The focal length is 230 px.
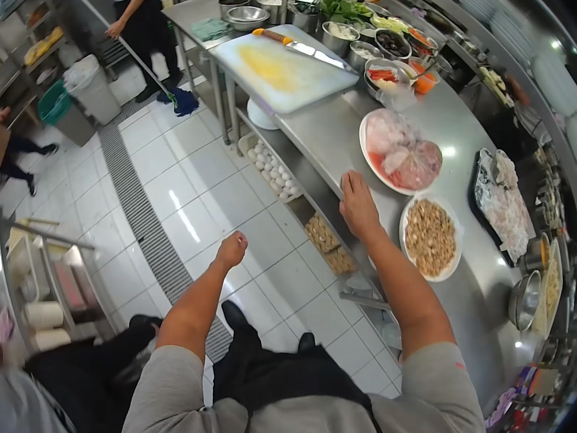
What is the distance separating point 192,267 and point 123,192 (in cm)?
72.2

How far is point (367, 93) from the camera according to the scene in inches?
26.54

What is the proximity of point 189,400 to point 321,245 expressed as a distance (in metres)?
0.952

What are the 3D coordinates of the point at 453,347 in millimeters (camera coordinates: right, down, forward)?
(249, 190, 237)

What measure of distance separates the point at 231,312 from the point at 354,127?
3.641 feet

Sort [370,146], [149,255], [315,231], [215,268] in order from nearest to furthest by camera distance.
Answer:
[215,268] → [370,146] → [315,231] → [149,255]

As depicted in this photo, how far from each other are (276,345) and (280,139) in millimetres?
1058

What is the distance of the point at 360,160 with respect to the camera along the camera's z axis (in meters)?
0.598

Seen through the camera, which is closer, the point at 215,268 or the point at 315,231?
the point at 215,268

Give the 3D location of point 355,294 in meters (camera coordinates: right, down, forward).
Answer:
(0.368, 0.420, 1.173)

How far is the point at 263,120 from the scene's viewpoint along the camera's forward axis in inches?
36.80

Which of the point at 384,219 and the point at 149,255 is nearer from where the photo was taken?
the point at 384,219

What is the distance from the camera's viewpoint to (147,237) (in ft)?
4.104

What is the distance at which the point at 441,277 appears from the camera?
495 mm

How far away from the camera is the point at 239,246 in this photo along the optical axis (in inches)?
24.25

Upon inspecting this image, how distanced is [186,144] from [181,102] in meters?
0.403

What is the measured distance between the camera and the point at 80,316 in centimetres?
84.9

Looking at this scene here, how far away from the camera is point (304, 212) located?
1159 millimetres

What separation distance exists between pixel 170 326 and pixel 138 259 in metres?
1.137

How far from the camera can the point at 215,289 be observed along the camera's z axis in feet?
1.547

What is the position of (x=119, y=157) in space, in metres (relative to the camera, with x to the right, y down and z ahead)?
(-1.242, -0.447, 1.343)

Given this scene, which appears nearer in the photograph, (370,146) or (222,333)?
(370,146)

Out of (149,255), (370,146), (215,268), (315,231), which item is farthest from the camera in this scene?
(149,255)
